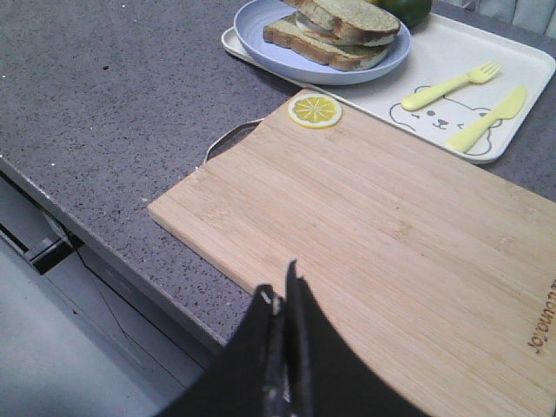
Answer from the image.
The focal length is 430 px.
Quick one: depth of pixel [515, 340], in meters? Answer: 0.301
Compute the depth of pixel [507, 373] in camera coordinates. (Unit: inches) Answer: 11.3
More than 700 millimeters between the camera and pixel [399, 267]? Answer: no
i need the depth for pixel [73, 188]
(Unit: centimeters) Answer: 40.8
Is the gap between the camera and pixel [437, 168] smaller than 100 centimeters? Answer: yes
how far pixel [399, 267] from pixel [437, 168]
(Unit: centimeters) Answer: 12.6
